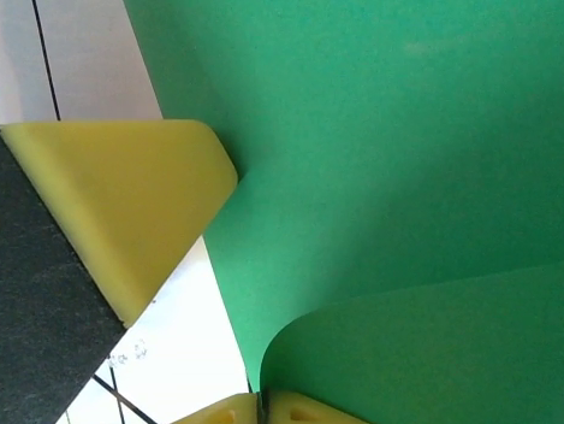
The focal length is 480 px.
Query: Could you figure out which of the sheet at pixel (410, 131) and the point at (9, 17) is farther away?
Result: the point at (9, 17)
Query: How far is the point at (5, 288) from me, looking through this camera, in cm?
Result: 6.7cm
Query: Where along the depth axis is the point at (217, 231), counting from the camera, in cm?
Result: 11.0cm
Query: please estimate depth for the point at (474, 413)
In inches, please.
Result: 2.6in
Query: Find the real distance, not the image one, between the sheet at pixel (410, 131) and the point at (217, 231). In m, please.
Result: 0.055m
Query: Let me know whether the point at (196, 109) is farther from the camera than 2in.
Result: yes
